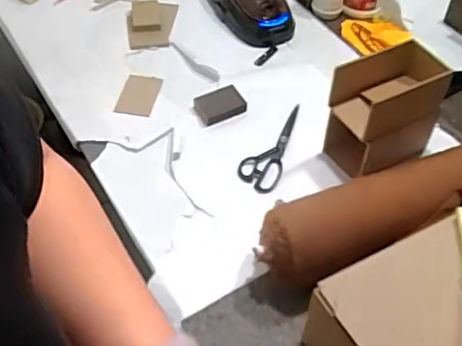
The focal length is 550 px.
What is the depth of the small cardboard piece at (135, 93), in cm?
120.2
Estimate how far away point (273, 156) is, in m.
1.090
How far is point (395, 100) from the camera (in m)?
0.988
